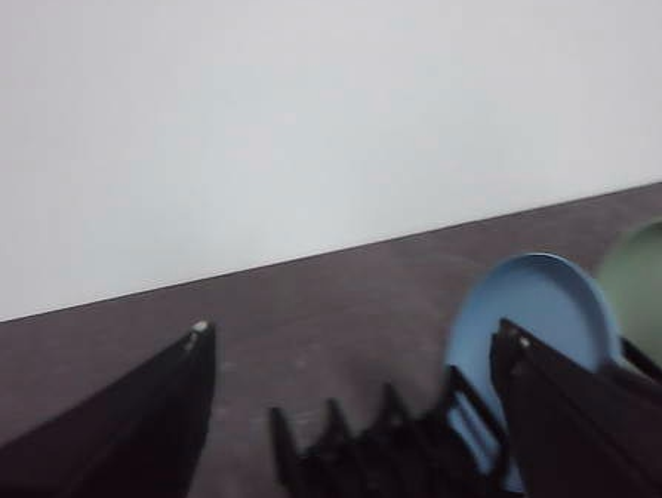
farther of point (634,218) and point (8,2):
point (634,218)
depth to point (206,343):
126mm
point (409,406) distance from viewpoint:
692mm
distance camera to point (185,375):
114mm
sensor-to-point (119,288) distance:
901mm
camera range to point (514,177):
988mm
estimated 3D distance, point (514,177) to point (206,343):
921mm
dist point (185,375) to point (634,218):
985mm
